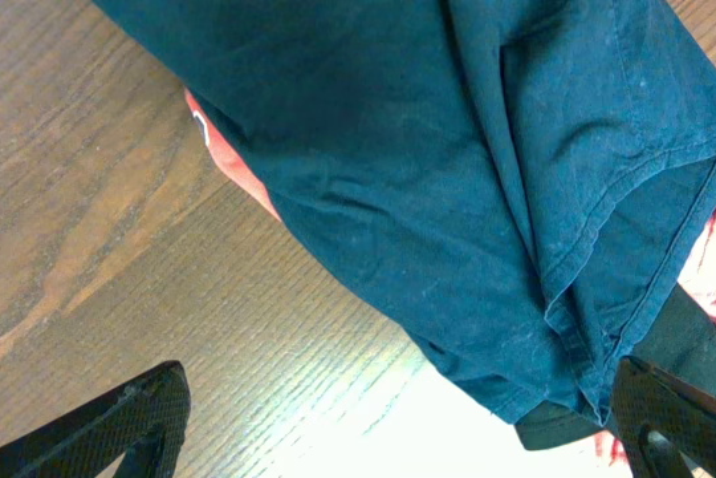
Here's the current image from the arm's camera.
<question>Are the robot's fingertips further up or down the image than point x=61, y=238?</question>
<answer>down</answer>
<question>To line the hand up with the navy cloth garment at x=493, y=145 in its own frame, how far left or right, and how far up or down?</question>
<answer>right 4.8 centimetres, up 2.4 centimetres</answer>
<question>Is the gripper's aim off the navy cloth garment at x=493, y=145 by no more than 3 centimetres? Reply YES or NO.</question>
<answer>NO</answer>
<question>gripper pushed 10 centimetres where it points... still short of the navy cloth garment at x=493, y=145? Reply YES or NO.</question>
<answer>YES</answer>
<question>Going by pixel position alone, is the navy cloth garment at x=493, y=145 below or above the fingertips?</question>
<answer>above</answer>
